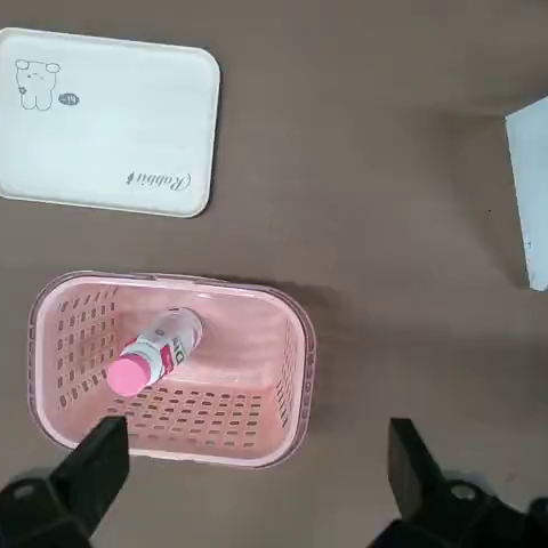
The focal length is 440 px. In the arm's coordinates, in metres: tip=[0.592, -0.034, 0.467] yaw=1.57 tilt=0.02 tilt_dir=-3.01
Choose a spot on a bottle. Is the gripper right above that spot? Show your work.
Bottle: at (170, 339)
Going straight down, the gripper lands at: (282, 299)
Offset right in the picture ≈ -0.129 m
Offset up in the picture ≈ -0.052 m
Picture right, in the arm's axes = (cos(yaw), sin(yaw)) = (cos(1.57), sin(1.57)) = (0.001, 1.000)
Picture up, in the arm's axes = (-sin(yaw), cos(yaw)) = (-1.000, 0.001)
Move = offset right × picture right + offset up × picture up = -0.129 × (0.001, 1.000) + (-0.052) × (-1.000, 0.001) = (0.052, -0.129) m
New position = tip + move = (0.592, -0.034) + (0.052, -0.129) = (0.644, -0.163) m
Length of the move = √(0.052² + (-0.129)²) = 0.139 m
Lined up (within 0.02 m)? 0.139 ≥ 0.02, so no
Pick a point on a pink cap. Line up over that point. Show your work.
Pink cap: at (129, 373)
Going straight down, the gripper lands at: (282, 299)
Offset right in the picture ≈ -0.148 m
Offset up in the picture ≈ -0.068 m
Picture right, in the arm's axes = (cos(yaw), sin(yaw)) = (cos(1.57), sin(1.57)) = (0.001, 1.000)
Picture up, in the arm's axes = (-sin(yaw), cos(yaw)) = (-1.000, 0.001)
Move = offset right × picture right + offset up × picture up = -0.148 × (0.001, 1.000) + (-0.068) × (-1.000, 0.001) = (0.068, -0.148) m
New position = tip + move = (0.592, -0.034) + (0.068, -0.148) = (0.660, -0.182) m
Length of the move = √(0.068² + (-0.148)²) = 0.163 m
Lined up already (within 0.02 m)? 0.163 ≥ 0.02, so no
